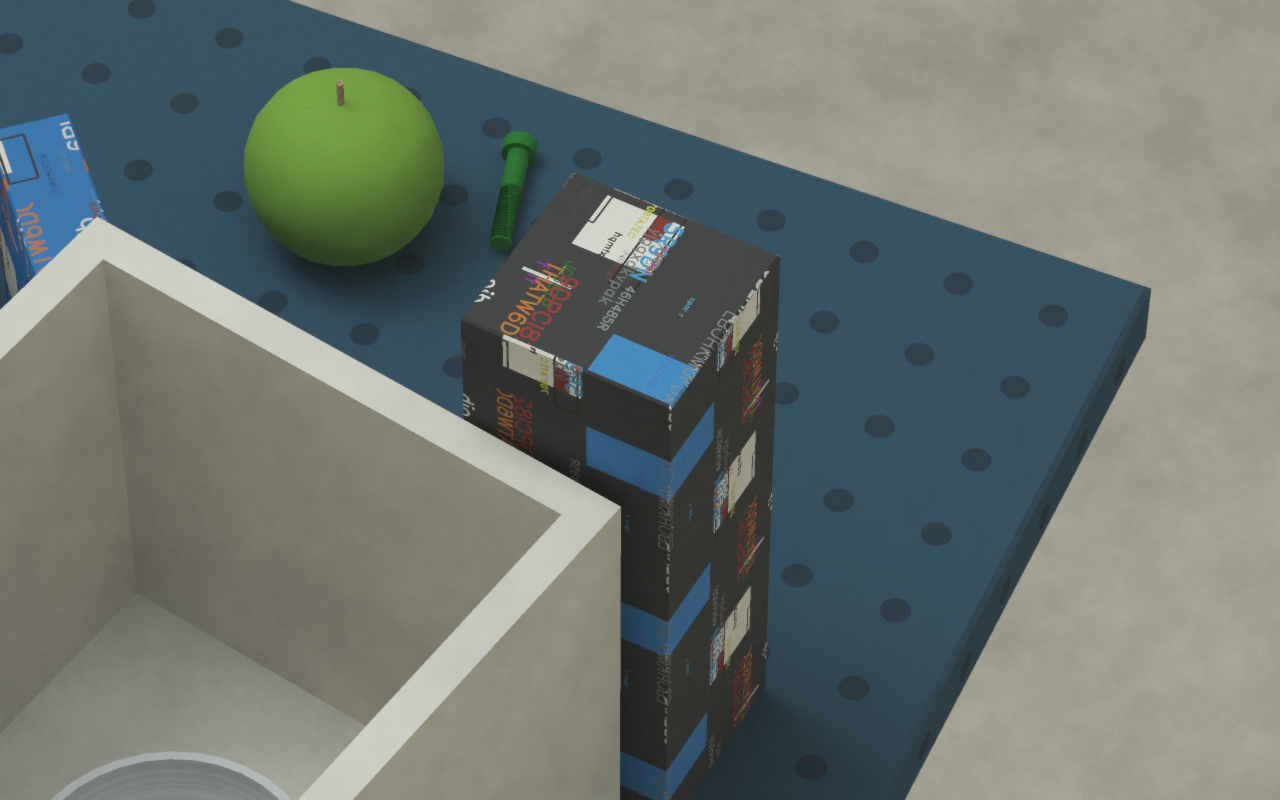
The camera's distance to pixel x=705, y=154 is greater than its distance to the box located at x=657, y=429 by 0.34 metres.
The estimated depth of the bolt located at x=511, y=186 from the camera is 2.00 metres.
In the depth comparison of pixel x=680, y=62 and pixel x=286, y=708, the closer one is pixel x=286, y=708.
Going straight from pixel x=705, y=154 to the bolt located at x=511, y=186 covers 0.07 metres.
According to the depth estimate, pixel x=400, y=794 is 1.66 metres from the camera.
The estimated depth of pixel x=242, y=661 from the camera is 1.87 metres.
